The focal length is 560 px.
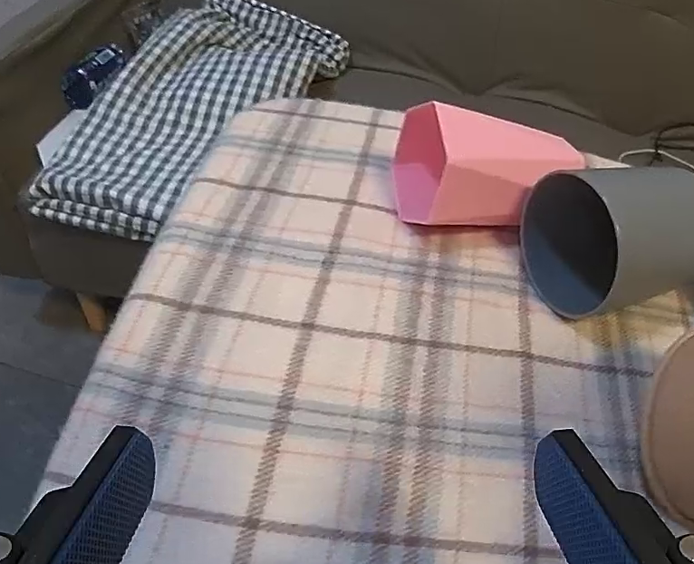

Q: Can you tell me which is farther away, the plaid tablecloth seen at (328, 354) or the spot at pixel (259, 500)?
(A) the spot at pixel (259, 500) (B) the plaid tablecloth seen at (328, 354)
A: B
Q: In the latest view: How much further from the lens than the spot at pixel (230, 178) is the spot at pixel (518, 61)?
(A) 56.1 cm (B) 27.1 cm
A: A
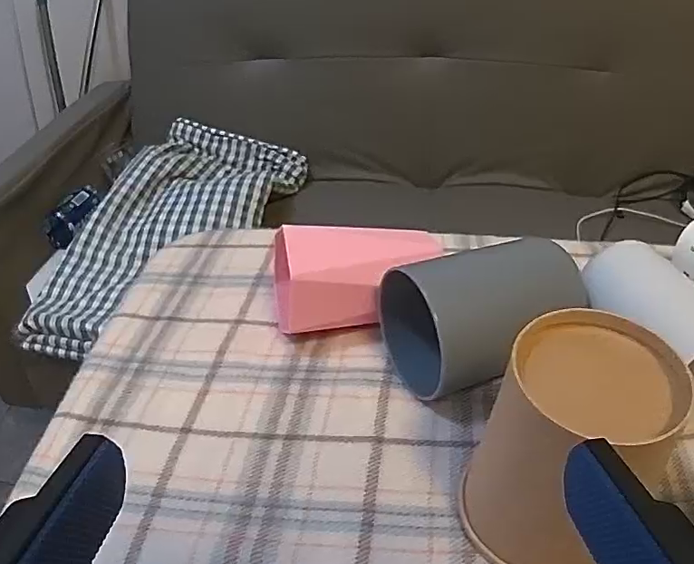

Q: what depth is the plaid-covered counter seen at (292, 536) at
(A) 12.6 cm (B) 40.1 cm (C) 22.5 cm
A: C
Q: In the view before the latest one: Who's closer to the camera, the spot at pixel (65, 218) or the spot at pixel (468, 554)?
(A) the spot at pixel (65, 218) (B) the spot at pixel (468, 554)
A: B
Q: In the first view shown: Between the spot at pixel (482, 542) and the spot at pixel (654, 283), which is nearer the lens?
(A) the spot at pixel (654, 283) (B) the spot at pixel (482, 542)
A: B
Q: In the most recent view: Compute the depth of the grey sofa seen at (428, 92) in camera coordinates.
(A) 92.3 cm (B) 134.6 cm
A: A
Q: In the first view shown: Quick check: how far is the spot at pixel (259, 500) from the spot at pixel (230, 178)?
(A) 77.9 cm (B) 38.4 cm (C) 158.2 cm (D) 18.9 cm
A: D
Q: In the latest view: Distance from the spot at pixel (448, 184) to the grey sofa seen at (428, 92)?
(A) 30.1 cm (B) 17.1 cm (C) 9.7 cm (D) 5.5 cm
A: B
